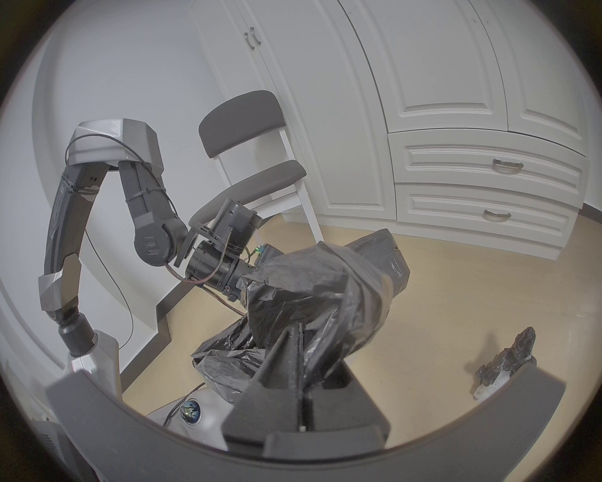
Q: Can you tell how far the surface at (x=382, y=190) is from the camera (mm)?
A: ~605mm
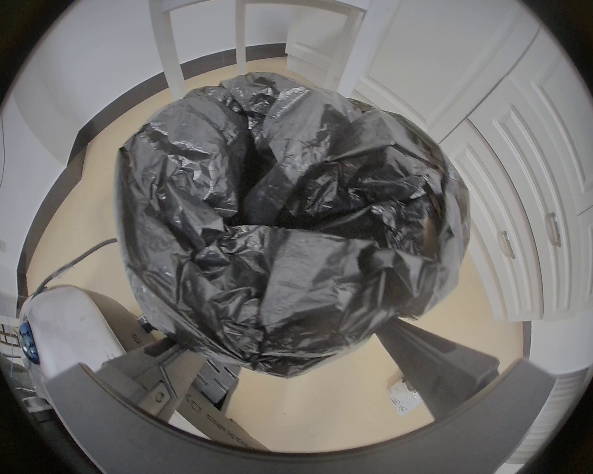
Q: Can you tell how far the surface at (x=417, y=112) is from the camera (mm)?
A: ~336mm
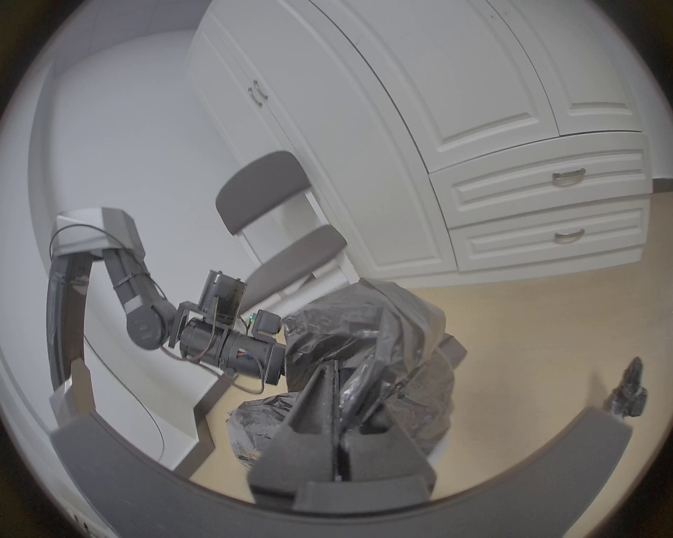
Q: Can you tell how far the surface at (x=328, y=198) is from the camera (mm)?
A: ~711mm
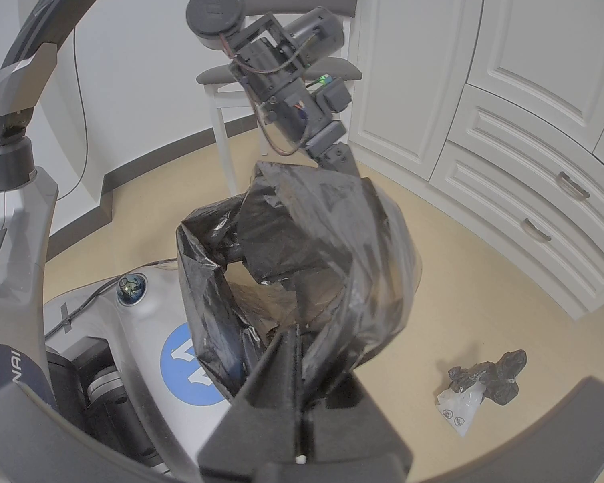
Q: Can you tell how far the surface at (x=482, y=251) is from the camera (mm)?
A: ~584mm
